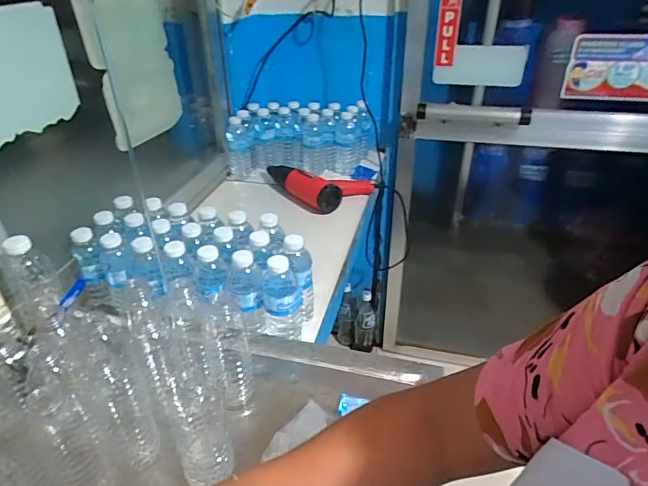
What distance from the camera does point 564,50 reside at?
187.2 centimetres

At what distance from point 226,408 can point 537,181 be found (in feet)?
6.961

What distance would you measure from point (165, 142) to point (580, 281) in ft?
5.834

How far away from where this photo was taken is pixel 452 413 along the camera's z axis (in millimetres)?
370

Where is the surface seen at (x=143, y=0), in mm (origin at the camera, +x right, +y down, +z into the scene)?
(-397, -530, 968)

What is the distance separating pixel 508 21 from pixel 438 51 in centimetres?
96.4

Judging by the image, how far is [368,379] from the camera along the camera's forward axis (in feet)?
2.126

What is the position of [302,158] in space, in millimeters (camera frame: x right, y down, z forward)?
(-63, -239, 1272)

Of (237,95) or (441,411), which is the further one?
(237,95)

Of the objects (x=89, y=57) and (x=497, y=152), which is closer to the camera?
(x=89, y=57)

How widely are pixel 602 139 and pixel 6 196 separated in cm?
150.2

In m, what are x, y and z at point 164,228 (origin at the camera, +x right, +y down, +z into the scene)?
(-0.272, -0.024, 0.751)

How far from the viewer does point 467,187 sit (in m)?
2.283

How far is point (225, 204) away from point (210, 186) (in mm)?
100

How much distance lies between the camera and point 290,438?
0.524 meters

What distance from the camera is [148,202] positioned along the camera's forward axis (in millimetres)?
820

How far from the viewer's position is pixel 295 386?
2.100 feet

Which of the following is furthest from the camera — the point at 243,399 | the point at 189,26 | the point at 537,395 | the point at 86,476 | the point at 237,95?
the point at 237,95

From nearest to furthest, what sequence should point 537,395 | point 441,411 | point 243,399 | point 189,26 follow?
point 537,395, point 441,411, point 243,399, point 189,26

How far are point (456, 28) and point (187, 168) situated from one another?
813 mm

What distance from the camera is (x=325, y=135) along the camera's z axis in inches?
48.75

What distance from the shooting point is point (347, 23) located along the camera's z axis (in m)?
1.179
